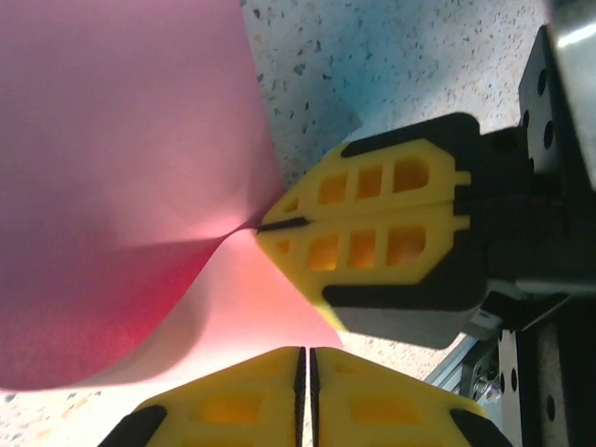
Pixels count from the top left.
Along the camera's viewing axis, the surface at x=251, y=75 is 11.0 cm out.
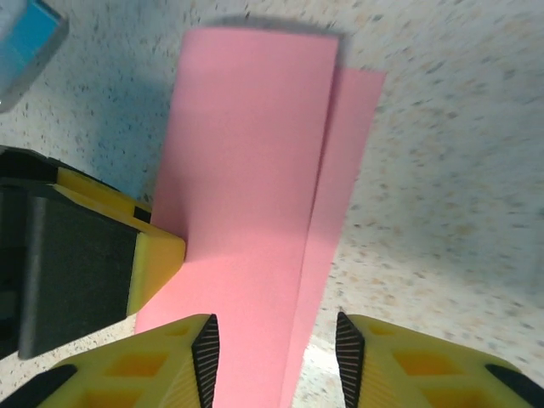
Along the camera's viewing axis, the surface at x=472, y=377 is 5.9 cm out.
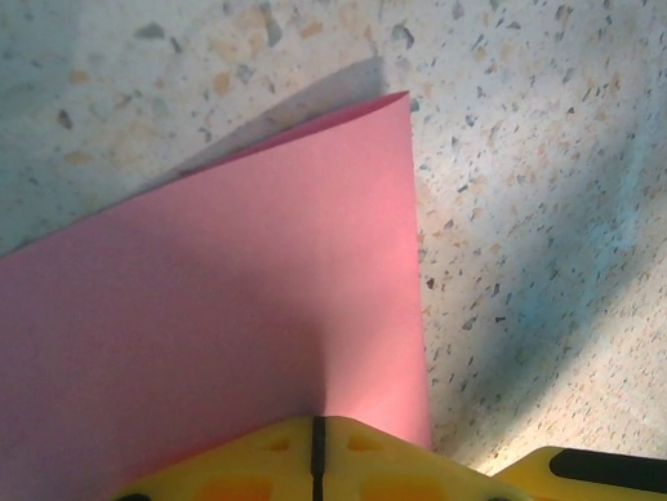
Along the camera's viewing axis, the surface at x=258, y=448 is 7.4 cm out.
